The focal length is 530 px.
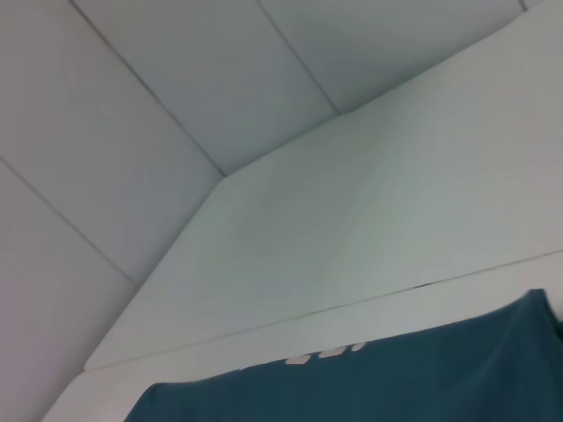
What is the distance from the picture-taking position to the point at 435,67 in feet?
3.163

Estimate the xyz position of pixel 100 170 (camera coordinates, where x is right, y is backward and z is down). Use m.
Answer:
(-0.394, -1.137, -0.090)

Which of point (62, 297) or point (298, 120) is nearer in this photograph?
point (62, 297)

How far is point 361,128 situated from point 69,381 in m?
0.703

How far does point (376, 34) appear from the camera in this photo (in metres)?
0.982

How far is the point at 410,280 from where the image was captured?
1.733ft

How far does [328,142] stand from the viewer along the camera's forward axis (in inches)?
40.45

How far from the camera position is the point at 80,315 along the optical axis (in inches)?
40.51

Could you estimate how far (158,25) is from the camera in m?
1.143

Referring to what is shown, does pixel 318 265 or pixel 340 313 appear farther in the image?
pixel 318 265

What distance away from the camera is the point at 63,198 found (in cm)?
106.5

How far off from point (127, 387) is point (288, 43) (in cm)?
69.1

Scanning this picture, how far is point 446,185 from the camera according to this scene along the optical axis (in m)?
0.622

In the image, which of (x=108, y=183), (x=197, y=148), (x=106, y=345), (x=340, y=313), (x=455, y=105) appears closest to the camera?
(x=340, y=313)

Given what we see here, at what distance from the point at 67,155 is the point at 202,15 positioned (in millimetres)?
395

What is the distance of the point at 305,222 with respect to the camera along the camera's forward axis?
807 mm

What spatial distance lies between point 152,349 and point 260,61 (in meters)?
0.614

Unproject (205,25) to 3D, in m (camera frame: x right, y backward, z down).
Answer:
(-0.167, -1.102, -0.385)

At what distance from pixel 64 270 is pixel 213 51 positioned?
53.7 centimetres

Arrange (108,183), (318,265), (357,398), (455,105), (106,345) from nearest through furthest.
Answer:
(357,398), (318,265), (455,105), (106,345), (108,183)

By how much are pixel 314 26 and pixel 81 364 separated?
77.1 cm

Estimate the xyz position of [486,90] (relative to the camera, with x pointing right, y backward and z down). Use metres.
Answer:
(0.279, -0.754, -0.173)

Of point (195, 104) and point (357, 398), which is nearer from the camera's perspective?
point (357, 398)
